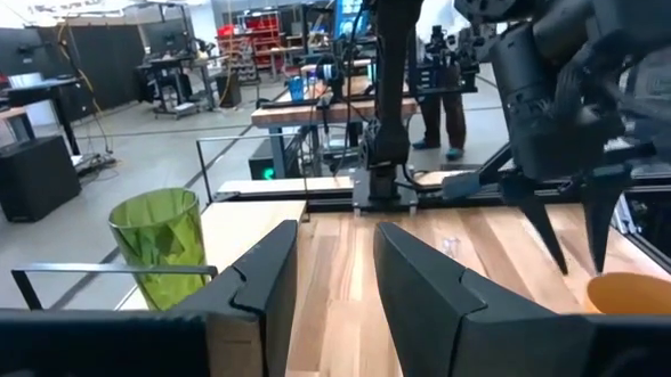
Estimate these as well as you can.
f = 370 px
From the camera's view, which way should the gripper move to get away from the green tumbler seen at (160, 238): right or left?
right
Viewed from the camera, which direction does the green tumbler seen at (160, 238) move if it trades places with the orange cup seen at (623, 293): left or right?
right
